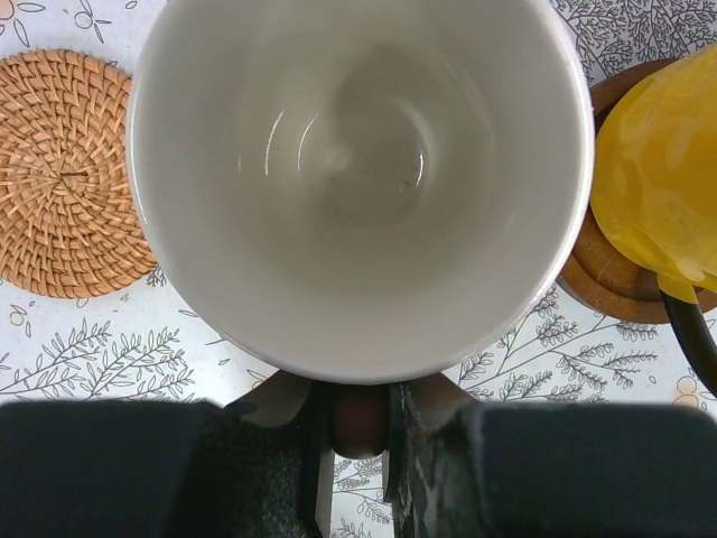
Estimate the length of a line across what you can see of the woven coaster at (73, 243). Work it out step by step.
Physical size ≈ 9.7 cm
Edges: (77, 54), (77, 297)
Size in pixels = 297 - 54 = 243 px
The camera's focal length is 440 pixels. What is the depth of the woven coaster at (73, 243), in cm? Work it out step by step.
Distance = focal length · physical size / size in pixels = 440 · 9.7 / 243 = 17.6 cm
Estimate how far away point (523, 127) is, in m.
0.094
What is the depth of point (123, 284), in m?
0.182
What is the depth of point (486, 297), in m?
0.087
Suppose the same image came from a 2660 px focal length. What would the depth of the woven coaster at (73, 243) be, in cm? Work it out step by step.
Distance = focal length · physical size / size in pixels = 2660 · 9.7 / 243 = 106.2 cm
